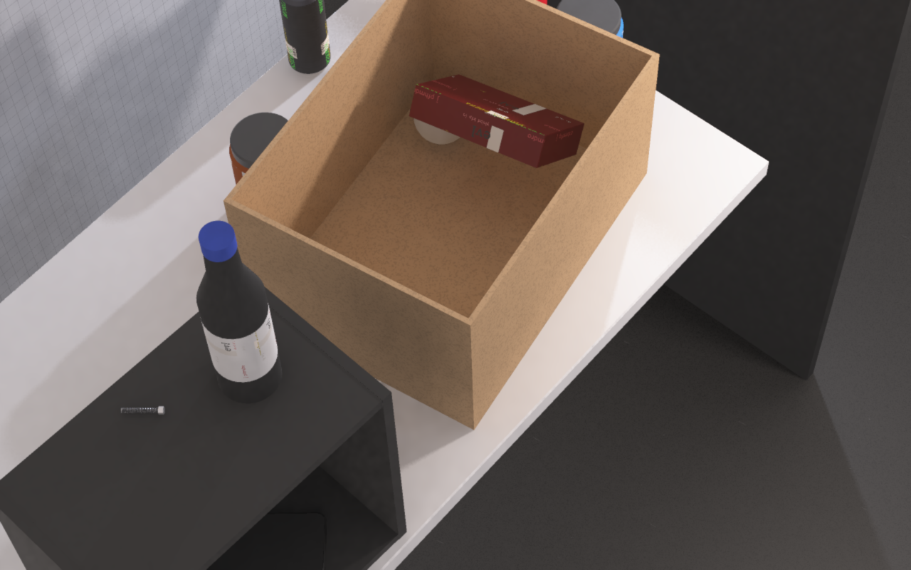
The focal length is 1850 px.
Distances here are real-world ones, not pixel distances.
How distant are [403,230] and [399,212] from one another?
26 mm

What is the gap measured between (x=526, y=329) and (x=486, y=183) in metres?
0.24

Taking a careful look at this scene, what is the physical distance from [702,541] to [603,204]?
3.206 feet

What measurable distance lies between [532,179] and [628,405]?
0.92 m

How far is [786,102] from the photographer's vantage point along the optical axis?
2.57 metres

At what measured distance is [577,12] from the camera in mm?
2167

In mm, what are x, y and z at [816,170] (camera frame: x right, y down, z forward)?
(514, -163, 2630)

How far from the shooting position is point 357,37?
6.681 ft

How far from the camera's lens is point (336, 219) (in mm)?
2170

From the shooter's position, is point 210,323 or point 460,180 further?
point 460,180

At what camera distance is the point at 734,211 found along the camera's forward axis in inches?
112.21

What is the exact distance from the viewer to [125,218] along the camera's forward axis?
7.159ft

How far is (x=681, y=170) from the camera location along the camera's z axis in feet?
7.21

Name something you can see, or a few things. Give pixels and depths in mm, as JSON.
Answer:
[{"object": "box", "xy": [496, 120], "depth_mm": 2041}]

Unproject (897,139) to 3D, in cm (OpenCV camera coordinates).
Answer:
(79.1, -26.1, 330.9)

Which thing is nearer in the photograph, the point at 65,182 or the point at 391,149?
the point at 391,149

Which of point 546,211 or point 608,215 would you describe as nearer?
point 546,211

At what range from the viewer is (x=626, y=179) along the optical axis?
2125 mm
